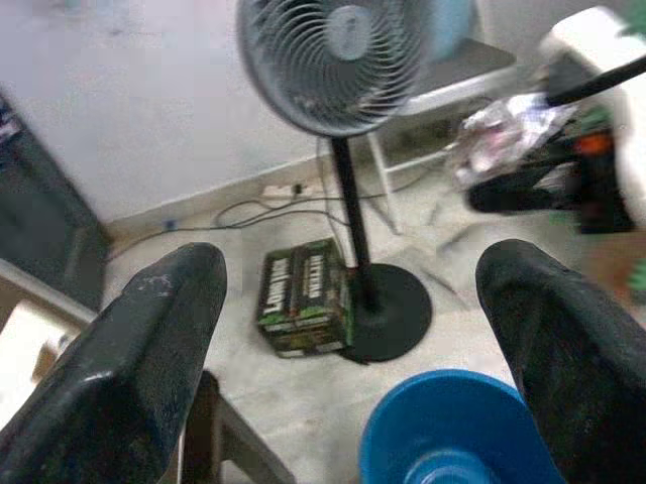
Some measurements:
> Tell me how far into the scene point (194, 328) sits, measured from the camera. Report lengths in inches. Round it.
~3 in
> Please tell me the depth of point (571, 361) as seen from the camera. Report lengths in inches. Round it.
~3 in
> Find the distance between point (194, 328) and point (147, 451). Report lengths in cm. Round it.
~2 cm
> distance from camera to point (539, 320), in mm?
~76 mm
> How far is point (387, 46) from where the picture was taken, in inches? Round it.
~21 in
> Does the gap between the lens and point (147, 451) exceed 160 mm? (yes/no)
No
